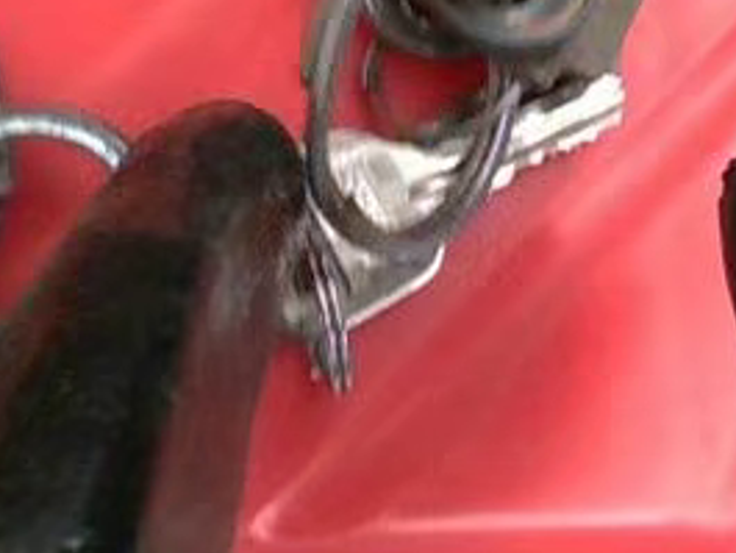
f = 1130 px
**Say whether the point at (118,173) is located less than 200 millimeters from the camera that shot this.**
yes

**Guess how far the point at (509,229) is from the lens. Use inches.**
5.0 inches.

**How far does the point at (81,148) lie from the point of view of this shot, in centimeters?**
It's roughly 11.9 centimeters from the lens.

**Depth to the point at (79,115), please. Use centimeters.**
Roughly 11.7 centimeters.

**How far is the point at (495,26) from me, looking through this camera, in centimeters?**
Close to 11.8 centimeters.

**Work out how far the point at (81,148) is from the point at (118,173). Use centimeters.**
My estimate is 3.6 centimeters.

